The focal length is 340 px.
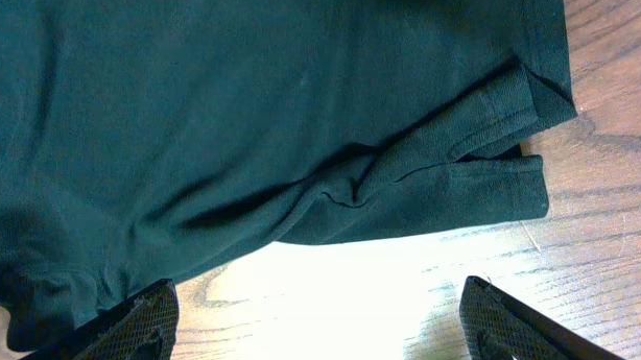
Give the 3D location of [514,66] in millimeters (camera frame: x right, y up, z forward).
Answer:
(112, 66, 197)

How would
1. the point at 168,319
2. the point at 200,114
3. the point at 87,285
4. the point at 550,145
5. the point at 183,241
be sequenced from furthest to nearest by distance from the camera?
the point at 87,285 → the point at 183,241 → the point at 200,114 → the point at 550,145 → the point at 168,319

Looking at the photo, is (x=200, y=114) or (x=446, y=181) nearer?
(x=446, y=181)

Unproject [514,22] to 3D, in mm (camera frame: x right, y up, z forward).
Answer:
(110, 89, 192)

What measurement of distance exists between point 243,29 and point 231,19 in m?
0.011

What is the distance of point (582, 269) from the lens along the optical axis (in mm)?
219

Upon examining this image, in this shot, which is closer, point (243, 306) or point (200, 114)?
point (200, 114)

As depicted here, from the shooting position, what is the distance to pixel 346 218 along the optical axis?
0.803ft

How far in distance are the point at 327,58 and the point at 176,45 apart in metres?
0.110

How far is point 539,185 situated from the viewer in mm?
209

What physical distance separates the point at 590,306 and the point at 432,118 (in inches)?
6.43

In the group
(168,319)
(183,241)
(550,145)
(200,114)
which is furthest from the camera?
(183,241)

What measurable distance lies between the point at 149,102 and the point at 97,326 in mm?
225

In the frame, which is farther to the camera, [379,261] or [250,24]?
[379,261]

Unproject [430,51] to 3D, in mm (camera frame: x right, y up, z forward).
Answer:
(67, 78, 205)

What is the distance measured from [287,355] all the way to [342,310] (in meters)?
0.072

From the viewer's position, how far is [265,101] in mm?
236

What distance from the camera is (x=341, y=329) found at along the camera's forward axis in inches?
10.70

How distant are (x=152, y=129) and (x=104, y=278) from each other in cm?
16.1

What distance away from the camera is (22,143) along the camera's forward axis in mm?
294

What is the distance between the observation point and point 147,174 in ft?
0.897

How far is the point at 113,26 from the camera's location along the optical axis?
247mm

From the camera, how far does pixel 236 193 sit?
26.0cm
